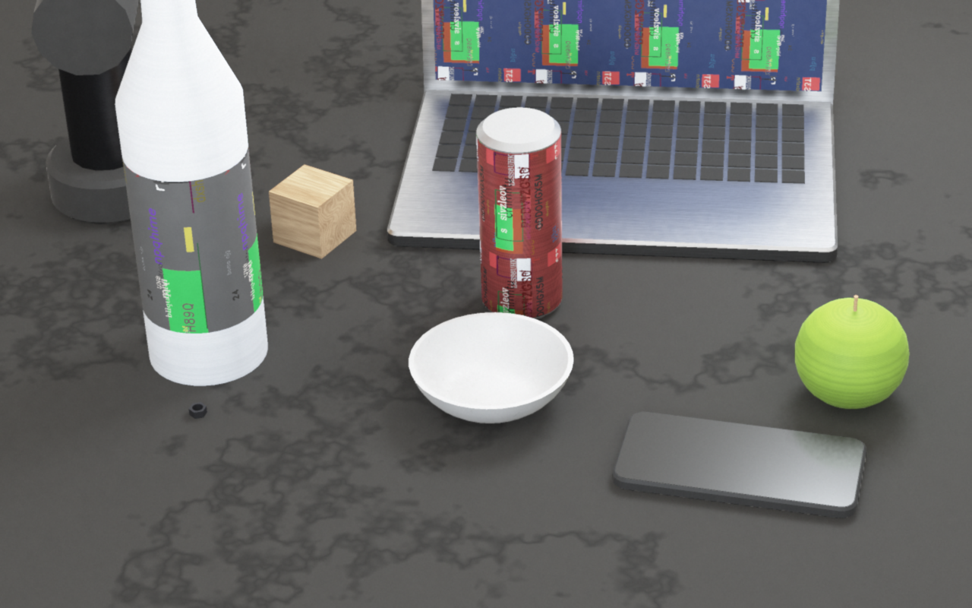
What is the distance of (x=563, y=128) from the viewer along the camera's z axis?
1.65 m

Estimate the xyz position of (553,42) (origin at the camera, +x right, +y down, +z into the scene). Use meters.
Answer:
(0.050, -0.194, 1.676)

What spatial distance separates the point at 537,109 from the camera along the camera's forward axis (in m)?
1.68

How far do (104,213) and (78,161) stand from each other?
0.04m

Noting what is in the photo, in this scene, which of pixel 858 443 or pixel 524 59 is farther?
pixel 524 59

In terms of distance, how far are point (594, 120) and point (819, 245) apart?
0.23 m

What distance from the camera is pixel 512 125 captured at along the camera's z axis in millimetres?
1415

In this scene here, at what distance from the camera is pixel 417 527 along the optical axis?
1.30 meters

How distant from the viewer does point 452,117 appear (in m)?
1.67

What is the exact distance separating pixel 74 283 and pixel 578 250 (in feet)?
1.12

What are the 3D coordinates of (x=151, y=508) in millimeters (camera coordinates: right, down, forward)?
(-196, 120, 1323)

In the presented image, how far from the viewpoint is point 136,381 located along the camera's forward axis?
4.685 feet

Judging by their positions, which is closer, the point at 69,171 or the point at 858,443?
the point at 858,443

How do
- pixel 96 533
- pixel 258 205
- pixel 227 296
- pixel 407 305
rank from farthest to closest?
pixel 258 205 → pixel 407 305 → pixel 227 296 → pixel 96 533

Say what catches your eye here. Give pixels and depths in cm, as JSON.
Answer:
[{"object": "cube", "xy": [313, 211], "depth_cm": 152.1}, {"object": "nut", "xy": [197, 410], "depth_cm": 139.3}]

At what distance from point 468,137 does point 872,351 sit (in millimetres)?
413

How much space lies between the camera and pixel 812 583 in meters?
1.25

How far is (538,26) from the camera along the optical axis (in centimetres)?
167.2
